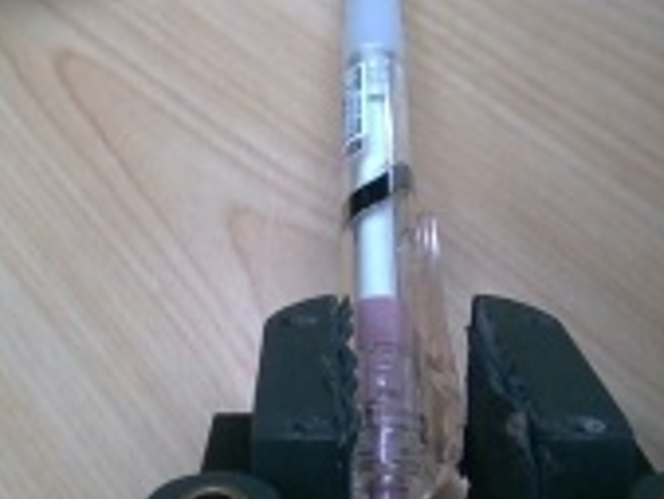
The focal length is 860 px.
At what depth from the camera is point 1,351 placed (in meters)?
0.138

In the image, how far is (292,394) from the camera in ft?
0.260

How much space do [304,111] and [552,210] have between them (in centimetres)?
5.1

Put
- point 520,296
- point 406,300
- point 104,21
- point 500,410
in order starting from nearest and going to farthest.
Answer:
point 500,410 < point 406,300 < point 520,296 < point 104,21

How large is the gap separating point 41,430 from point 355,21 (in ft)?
0.317

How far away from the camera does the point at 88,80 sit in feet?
0.578

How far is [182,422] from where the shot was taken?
0.128 m

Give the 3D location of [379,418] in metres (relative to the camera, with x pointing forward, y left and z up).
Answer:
(0.092, -0.005, -0.018)

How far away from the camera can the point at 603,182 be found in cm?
15.3

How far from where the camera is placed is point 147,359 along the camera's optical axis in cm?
13.5

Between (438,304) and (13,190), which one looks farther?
(13,190)

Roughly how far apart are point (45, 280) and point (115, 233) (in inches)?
0.57

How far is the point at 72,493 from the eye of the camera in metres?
0.122

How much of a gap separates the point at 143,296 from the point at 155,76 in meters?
0.054

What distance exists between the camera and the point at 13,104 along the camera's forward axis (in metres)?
0.173

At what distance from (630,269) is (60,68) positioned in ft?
0.389

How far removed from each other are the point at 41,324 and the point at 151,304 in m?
0.018

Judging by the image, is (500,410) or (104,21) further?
(104,21)

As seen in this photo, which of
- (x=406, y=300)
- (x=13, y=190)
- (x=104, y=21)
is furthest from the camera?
(x=104, y=21)

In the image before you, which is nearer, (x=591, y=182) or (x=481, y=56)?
(x=591, y=182)

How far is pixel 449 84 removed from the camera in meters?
0.169

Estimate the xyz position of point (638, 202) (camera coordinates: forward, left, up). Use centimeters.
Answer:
(15.0, -5.4, 0.8)

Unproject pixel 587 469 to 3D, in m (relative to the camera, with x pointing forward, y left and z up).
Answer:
(0.071, -0.022, -0.019)
